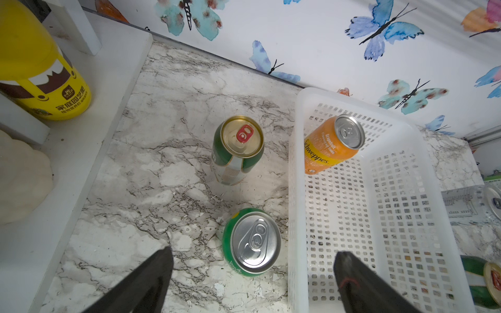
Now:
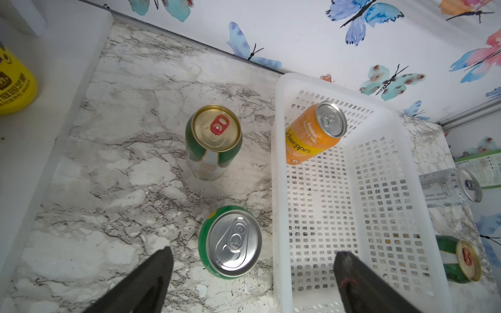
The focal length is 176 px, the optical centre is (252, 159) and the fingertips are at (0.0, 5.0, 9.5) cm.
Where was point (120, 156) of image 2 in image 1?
[153, 159]
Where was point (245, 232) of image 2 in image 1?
[265, 233]
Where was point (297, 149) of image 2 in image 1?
[314, 159]
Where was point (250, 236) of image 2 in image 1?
[270, 237]
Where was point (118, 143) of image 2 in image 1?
[151, 147]
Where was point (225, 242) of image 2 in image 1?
[247, 241]
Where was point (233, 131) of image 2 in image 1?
[256, 140]
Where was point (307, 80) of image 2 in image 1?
[326, 94]
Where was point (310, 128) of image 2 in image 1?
[329, 139]
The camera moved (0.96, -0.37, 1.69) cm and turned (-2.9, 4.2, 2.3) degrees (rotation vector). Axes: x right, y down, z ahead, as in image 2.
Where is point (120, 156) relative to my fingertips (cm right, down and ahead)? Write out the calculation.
In image 1: (153, 159)
Lens distortion: small
Without the rotation = (153, 159) rotated by (2.9, -4.2, -2.3) degrees = (135, 154)
Disparity in x = 135 - 120 = 15 px
Pixels from centre = 135 - 252 = -117 px
Depth = (focal length × move right - pixels from centre × move ahead) / disparity = (176 × 0.96 - (-117) × 1.69) / 15 = (168.96 - (-197.73)) / 15 = 366.69 / 15 = 24.4 cm
Right of the camera = (x - centre x) × depth / focal length = (120 - 252) × 24.4 / 176 = -18.3 cm
Down from the camera = (y - centre y) × depth / focal length = (156 - 159) × 24.4 / 176 = -0.4 cm
Offset = (right, down, depth) - fingertips = (-18.3, -0.4, 24.4) - (0.0, 5.0, 9.5) = (-18.3, -5.4, 14.9) cm
Between the fingers? no
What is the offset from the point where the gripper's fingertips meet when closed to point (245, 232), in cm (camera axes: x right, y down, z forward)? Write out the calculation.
In image 1: (265, 233)
Lens distortion: small
Without the rotation = (265, 233) rotated by (2.9, -4.2, -2.3) degrees = (255, 222)
Disparity in x = 255 - 245 = 10 px
Pixels from centre = 255 - 252 = 3 px
Depth = (focal length × move right - pixels from centre × move ahead) / disparity = (176 × 0.96 - 3 × 1.69) / 10 = (168.96 - 5.07) / 10 = 163.89 / 10 = 16.4 cm
Right of the camera ≈ -0.7 cm
Down from the camera ≈ 6.4 cm
Offset = (right, down, depth) - fingertips = (-0.7, 6.4, 16.4) - (0.0, 5.0, 9.5) = (-0.7, 1.4, 6.9) cm
Between the fingers? no
